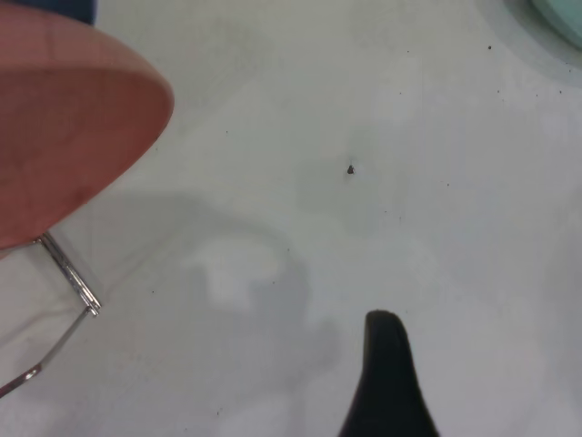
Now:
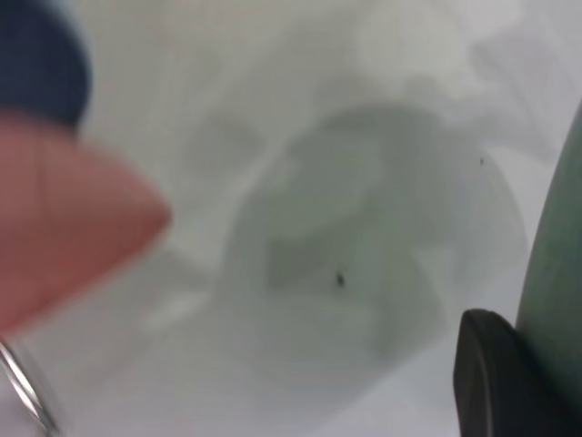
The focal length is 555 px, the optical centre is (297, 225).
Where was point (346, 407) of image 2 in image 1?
[365, 289]
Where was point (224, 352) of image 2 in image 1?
[248, 245]
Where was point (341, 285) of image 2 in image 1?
[354, 179]
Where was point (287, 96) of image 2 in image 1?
out of view
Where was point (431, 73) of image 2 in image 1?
out of view
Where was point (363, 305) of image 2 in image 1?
[376, 197]
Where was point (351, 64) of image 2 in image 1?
out of view
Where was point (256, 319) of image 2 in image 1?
[276, 214]
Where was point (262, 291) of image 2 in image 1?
[279, 189]
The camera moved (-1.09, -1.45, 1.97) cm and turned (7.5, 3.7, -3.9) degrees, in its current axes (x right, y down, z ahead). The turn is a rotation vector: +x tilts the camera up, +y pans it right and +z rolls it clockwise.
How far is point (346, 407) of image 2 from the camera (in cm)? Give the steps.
Match in image 1: (365, 289)
Lens distortion: small
With the camera's turn undone = (365, 289) rotated by (-7.5, -3.7, 3.9) degrees = (323, 367)
Parallax in y = 367 - 407 = -40 px
Pixels from centre = 367 - 225 = 142 px
Depth = (focal length * move down - pixels from centre * move ahead) / parallax = (555 * (-1.45) - 142 * 1.97) / (-40) = (-804.75 - 279.74) / (-40) = -1084.49 / (-40) = 27.1 cm
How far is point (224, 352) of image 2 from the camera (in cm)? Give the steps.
Match in image 1: (248, 245)
Lens distortion: small
With the camera's turn undone = (248, 245) rotated by (-7.5, -3.7, 3.9) degrees = (207, 314)
Parallax in y = 314 - 352 = -38 px
Pixels from centre = 314 - 225 = 89 px
Depth = (focal length * move down - pixels from centre * move ahead) / parallax = (555 * (-1.45) - 89 * 1.97) / (-38) = (-804.75 - 175.33) / (-38) = -980.08 / (-38) = 25.8 cm
